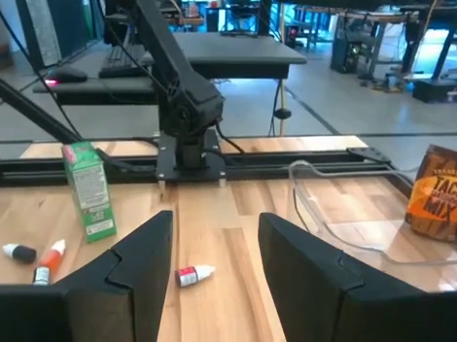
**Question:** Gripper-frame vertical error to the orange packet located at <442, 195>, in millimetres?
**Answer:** You'd move 123 mm down.

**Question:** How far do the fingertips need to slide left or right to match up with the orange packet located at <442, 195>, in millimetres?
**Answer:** 320 mm to the right, approximately.

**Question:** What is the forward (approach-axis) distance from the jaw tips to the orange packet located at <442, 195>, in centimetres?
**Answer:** Still 28.0 cm.

